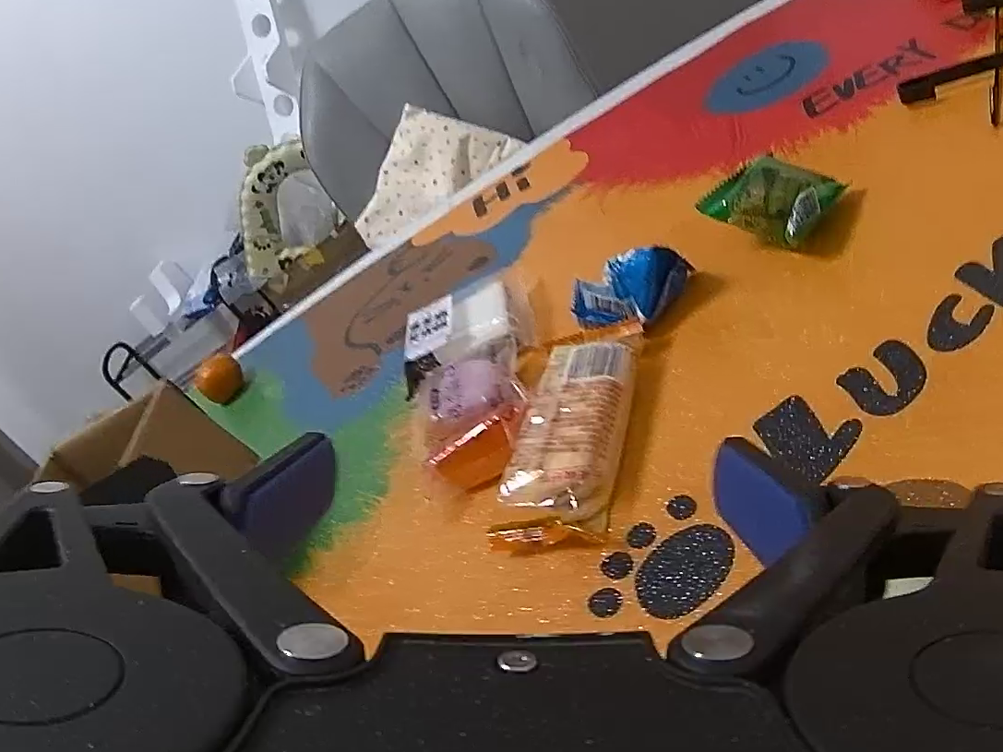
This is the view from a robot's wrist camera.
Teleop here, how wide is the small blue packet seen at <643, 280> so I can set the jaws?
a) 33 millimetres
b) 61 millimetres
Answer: a) 33 millimetres
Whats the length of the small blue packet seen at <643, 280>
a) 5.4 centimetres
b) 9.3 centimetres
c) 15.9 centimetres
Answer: a) 5.4 centimetres
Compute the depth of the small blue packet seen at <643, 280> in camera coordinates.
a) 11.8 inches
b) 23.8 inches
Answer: a) 11.8 inches
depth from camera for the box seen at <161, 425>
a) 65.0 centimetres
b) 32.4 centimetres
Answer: b) 32.4 centimetres
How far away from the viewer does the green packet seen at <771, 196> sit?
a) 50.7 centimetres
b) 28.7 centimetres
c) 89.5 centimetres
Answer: b) 28.7 centimetres
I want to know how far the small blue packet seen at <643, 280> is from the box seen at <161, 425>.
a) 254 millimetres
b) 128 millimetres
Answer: a) 254 millimetres
